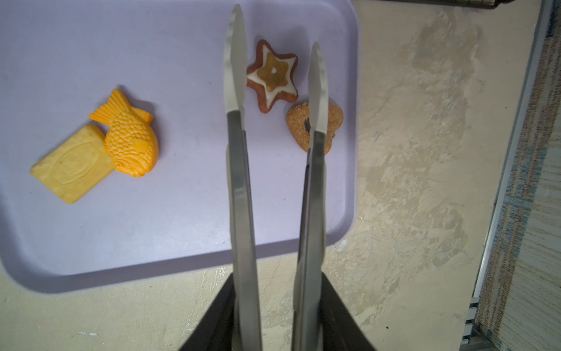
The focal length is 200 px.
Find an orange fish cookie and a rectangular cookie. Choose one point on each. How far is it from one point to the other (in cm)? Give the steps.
Orange fish cookie: pixel (131, 142), depth ≈ 15.2 cm
Rectangular cookie: pixel (74, 167), depth ≈ 15.8 cm
Difference across the image ≈ 5.3 cm
Depth difference = 15.8 - 15.2 = 0.6 cm
Total distance = √(difference across the image² + depth difference²) = √(5.3² + 0.6²) = 5.3 cm
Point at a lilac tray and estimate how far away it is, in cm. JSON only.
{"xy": [149, 225], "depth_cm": 18.7}
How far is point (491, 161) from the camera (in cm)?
24.5
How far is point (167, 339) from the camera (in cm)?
21.4
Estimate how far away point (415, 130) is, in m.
0.218
